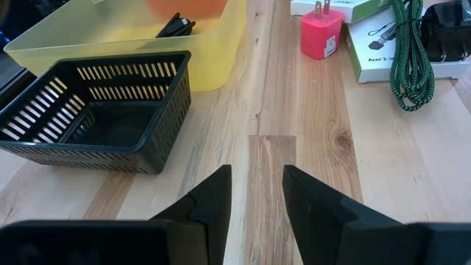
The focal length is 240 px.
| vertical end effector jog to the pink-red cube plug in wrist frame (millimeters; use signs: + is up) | 70 |
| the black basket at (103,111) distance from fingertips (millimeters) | 224 |
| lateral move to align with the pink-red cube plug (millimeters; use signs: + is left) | -73 |
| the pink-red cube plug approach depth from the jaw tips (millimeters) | 158 |
